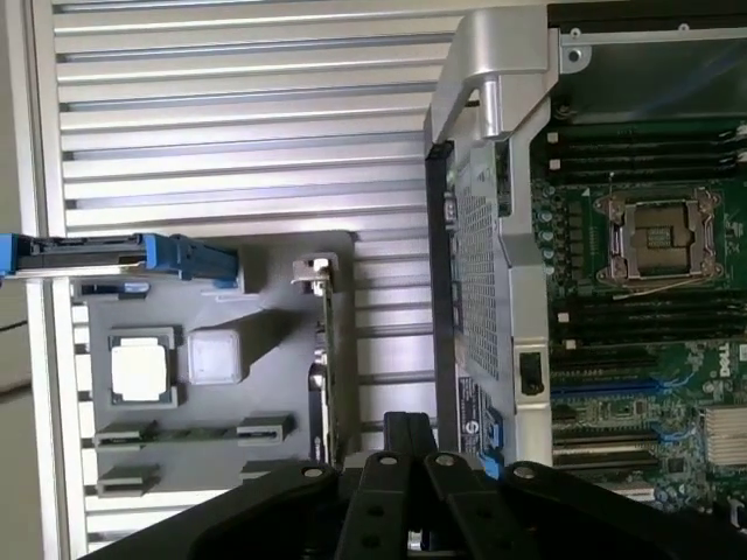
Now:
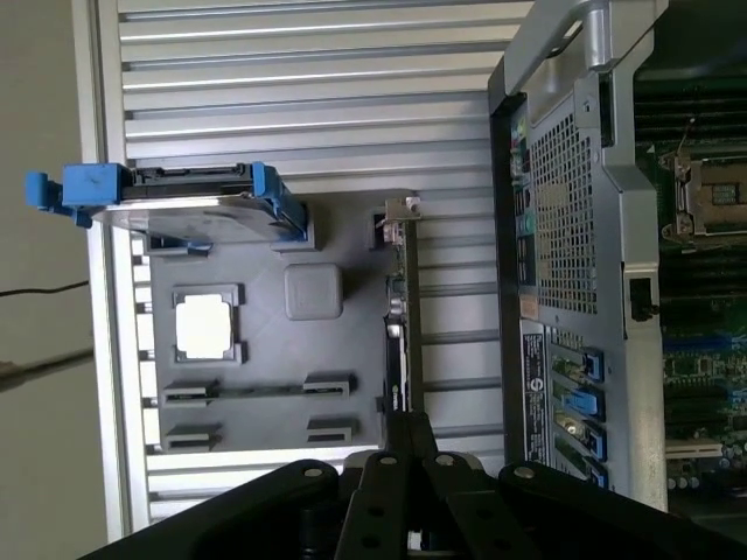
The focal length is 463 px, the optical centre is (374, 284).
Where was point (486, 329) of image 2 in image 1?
[423, 370]
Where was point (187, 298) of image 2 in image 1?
[123, 341]
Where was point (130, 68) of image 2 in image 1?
[69, 108]
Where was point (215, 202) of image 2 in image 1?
[115, 270]
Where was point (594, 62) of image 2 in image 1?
[489, 132]
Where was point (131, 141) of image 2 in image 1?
[69, 182]
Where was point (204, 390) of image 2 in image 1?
[138, 433]
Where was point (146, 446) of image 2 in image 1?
[85, 486]
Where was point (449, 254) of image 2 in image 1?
[388, 295]
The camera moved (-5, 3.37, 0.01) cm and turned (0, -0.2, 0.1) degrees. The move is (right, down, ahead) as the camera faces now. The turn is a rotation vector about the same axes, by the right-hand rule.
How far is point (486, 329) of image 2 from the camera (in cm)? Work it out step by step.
Same point in image 1: (423, 370)
Lens distortion: small
With the camera's turn undone = (423, 370) rotated by (0, 0.2, -0.1) degrees = (425, 370)
Shift in x = 425 − 486 = -61 px
Pixels from centre = 425 − 374 = 51 px
Depth = (focal length × move right − pixels from centre × move ahead) ÷ shift = (463 × (-5) − 51 × 0.01) ÷ (-61) = (-2315 − 0.51) ÷ (-61) = -2315.51 ÷ (-61) = 38.0 cm
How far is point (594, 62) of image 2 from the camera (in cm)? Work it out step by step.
Same point in image 1: (489, 132)
Lens distortion: small
With the camera's turn undone = (489, 132) rotated by (0, 0.2, -0.1) degrees = (490, 132)
Shift in x = 490 − 594 = -104 px
Pixels from centre = 490 − 374 = 116 px
Depth = (focal length × move right − pixels from centre × move ahead) ÷ shift = (463 × (-5) − 116 × 0.01) ÷ (-104) = (-2315 − 1.16) ÷ (-104) = -2316.16 ÷ (-104) = 22.3 cm
